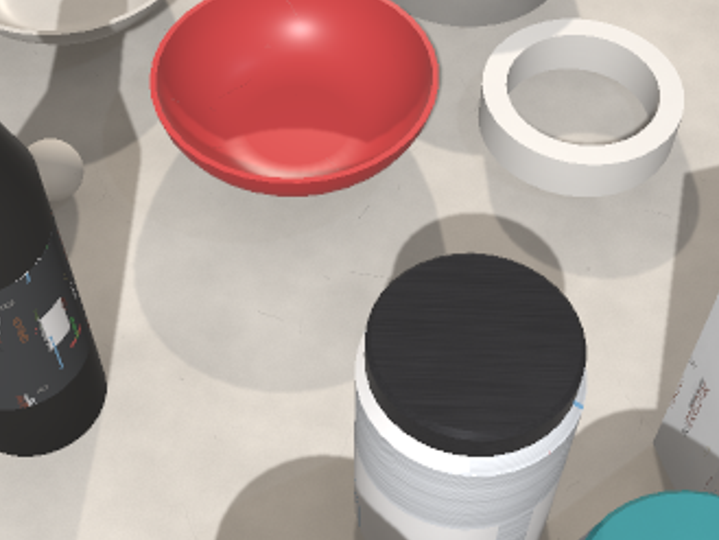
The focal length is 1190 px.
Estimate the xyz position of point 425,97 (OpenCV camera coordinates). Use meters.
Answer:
(0.032, -0.084, 0.580)

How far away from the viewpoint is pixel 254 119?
0.605 m

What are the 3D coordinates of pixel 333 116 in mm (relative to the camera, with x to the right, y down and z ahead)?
(-13, -78, 606)

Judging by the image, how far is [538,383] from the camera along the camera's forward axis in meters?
0.374

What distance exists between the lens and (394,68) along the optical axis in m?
0.608

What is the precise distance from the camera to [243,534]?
479 mm

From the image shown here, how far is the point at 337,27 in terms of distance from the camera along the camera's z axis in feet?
2.042

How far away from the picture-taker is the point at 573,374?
376 millimetres

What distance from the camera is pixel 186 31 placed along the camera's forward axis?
1.964 feet

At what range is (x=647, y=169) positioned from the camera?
22.84 inches

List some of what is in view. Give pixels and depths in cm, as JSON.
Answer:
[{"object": "bowl", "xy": [293, 84], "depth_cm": 62.0}]
